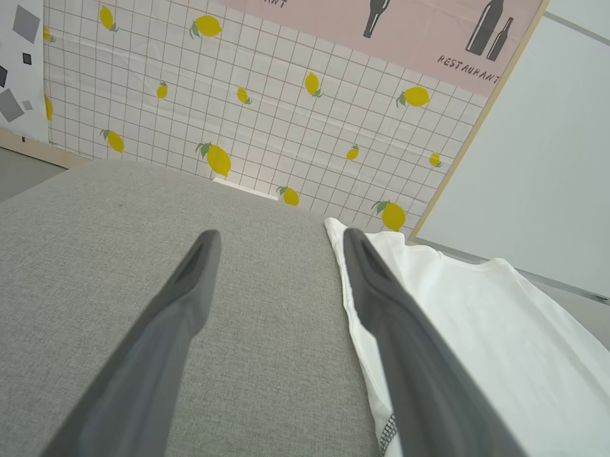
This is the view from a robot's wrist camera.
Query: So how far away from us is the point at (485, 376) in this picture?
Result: 29.8 centimeters
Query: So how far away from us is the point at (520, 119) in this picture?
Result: 103.3 centimeters
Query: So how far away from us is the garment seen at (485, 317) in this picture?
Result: 38.2 centimeters
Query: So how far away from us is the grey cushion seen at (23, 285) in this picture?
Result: 21.5 centimeters
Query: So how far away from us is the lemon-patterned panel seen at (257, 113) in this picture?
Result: 88.2 centimeters
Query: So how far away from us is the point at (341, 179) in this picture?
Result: 98.1 centimeters
